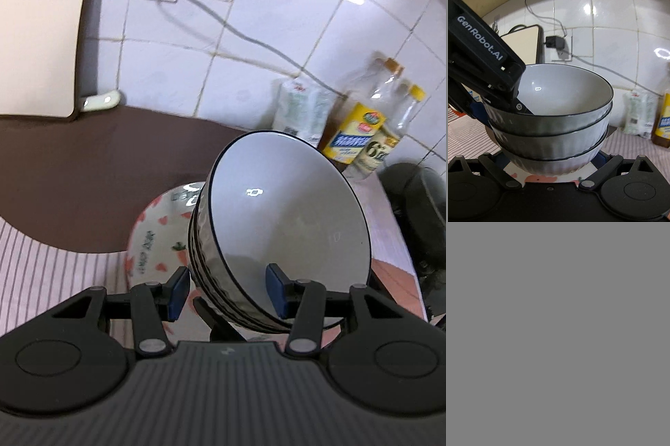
the plastic bag at <637, 114> depth estimate (centimeters): 32.0
nearest to cam (the spot at pixel <572, 101>|the spot at pixel <626, 53>): spot at pixel <572, 101>
depth of the spot at pixel <455, 127> (centimeters): 34.7
the plastic bag at <637, 114> / the spot at pixel <529, 134> distance (centimeters): 35.6
the spot at pixel <654, 133> depth (from camera) (centimeters): 29.7
depth reading for the spot at pixel <638, 77> (centimeters): 32.5
the spot at pixel <608, 166> depth (from camera) (centimeters): 7.1
